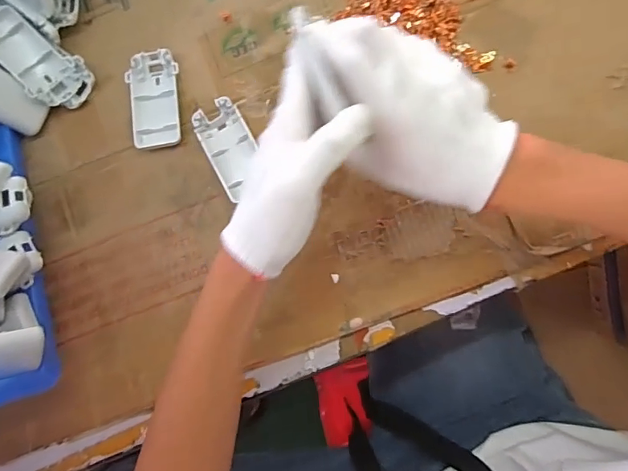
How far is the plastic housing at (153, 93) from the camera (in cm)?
46.0
